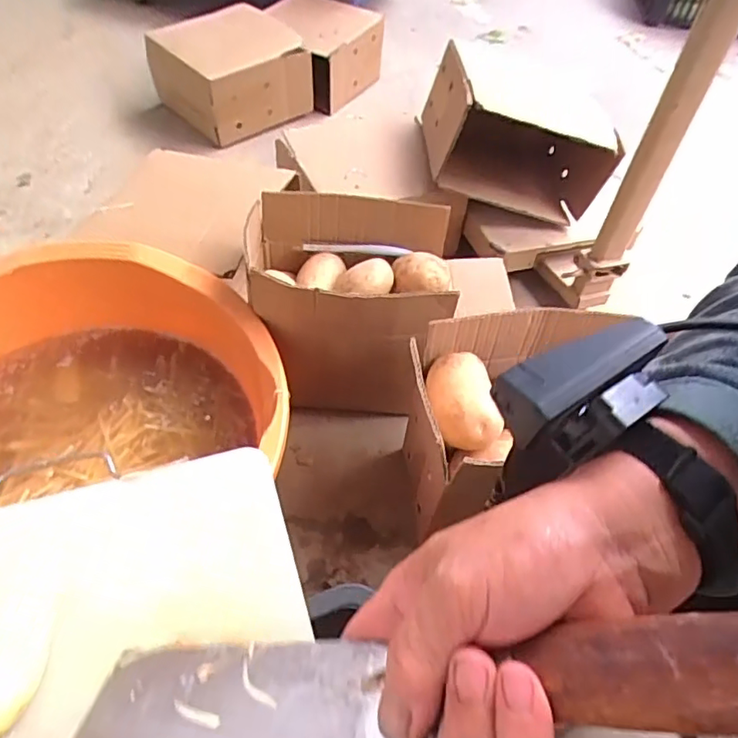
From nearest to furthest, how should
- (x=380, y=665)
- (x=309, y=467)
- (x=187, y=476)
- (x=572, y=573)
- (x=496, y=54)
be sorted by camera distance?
(x=572, y=573), (x=380, y=665), (x=187, y=476), (x=309, y=467), (x=496, y=54)

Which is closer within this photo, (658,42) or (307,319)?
(307,319)

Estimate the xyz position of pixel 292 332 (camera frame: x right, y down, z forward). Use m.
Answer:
(-0.093, -0.044, 0.682)

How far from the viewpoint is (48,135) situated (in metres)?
1.307

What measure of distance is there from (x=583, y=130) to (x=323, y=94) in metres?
1.589

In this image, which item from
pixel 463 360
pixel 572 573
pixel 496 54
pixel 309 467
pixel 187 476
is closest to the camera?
pixel 572 573

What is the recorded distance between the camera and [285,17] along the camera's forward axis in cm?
128.0

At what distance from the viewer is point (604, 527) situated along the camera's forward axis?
0.200 metres

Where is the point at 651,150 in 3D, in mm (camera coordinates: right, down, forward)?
(384, -297, 769)

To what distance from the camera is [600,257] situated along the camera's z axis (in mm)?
913

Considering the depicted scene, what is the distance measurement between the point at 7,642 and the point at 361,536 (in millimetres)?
440

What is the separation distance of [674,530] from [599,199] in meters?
0.883

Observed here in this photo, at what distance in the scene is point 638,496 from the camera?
0.206 metres

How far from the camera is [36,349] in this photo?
772 mm

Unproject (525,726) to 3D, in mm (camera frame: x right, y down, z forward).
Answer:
(48, 109, 173)

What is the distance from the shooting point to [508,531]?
197 mm

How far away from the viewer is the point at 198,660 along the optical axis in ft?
0.921

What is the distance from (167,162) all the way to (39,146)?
0.504 metres

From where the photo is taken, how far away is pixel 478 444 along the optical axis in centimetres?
59.8

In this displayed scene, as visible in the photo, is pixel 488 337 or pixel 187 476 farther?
pixel 488 337

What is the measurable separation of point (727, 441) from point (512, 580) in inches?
4.14

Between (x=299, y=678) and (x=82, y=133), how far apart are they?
4.822 feet

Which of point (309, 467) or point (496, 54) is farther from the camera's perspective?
point (496, 54)
